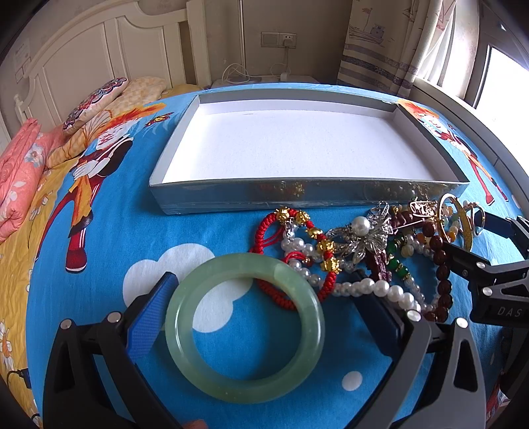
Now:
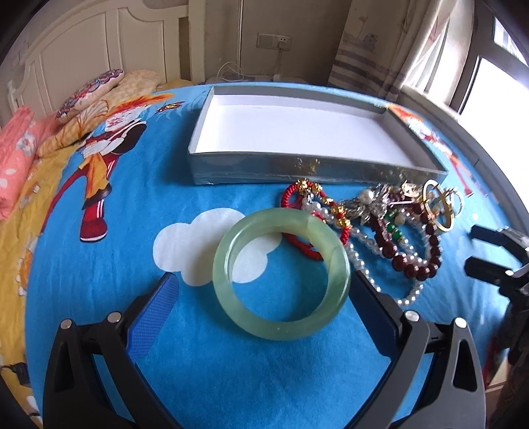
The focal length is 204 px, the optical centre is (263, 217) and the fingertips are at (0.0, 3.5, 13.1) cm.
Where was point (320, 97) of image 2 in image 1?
[323, 97]
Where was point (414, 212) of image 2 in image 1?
[426, 237]
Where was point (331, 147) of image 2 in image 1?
[330, 157]
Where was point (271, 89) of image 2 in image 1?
[265, 92]
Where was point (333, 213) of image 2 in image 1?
[320, 251]
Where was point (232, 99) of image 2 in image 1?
[220, 106]
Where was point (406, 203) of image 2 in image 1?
[415, 223]
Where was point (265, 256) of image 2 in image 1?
[231, 304]
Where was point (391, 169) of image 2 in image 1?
[401, 184]
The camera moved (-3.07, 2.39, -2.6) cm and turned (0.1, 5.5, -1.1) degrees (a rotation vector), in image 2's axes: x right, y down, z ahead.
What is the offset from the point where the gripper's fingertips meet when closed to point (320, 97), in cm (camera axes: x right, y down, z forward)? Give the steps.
Same point in image 1: (323, 97)
Lens distortion: too large to triangulate
Estimated depth ~ 26.1 cm
Right of the camera ~ 8.6 cm
Down from the camera ~ -18.0 cm
Offset = (right, down, depth) - fingertips = (8.6, -18.0, 26.1) - (0.0, 3.5, 13.1) = (8.6, -21.5, 13.0) cm
Would closing now pinch that exact spot? no
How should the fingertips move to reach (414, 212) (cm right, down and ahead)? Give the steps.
Same point in image 1: (426, 237)
Lens distortion: too large to triangulate
Estimated depth ~ 15.3 cm
Right of the camera ~ 14.1 cm
Down from the camera ~ -0.4 cm
Offset = (right, down, depth) - fingertips = (14.1, -0.4, 15.3) - (0.0, 3.5, 13.1) = (14.1, -3.9, 2.2) cm
Would closing now pinch that exact spot? no
